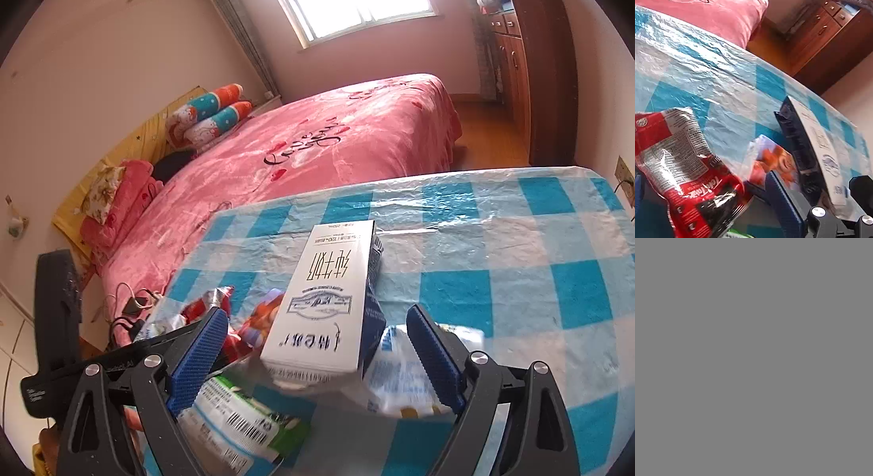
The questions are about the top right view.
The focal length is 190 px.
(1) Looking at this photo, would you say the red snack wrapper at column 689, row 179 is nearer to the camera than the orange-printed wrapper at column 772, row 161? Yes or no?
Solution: Yes
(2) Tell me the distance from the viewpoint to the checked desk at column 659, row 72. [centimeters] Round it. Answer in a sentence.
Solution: The camera is separated from the checked desk at column 659, row 72 by 17 centimeters.
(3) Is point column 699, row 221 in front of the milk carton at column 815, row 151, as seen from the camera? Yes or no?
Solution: Yes
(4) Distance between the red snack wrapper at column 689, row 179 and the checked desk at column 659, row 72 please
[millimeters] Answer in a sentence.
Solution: Taking depth into account, the red snack wrapper at column 689, row 179 and the checked desk at column 659, row 72 are 120 millimeters apart.
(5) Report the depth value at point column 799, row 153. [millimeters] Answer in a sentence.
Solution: Point column 799, row 153 lies at roughly 186 millimeters from the camera.
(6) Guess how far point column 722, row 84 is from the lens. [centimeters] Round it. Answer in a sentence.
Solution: The range from the camera to point column 722, row 84 is 22 centimeters.
